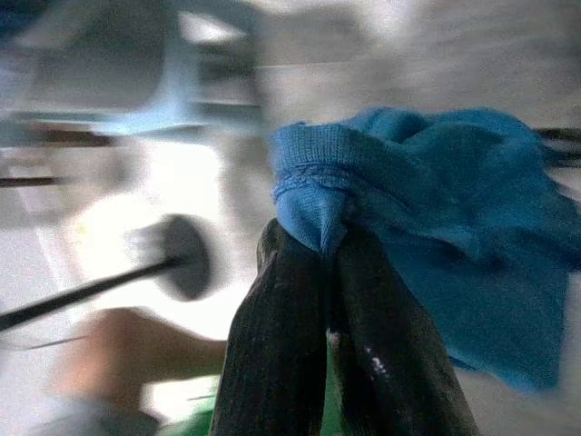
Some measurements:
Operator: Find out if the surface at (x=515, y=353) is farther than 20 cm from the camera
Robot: No.
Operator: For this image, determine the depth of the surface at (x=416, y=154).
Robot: ~11.4 cm.
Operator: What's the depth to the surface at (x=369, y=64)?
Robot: ~84.1 cm.
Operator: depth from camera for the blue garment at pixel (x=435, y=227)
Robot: ~10.6 cm.
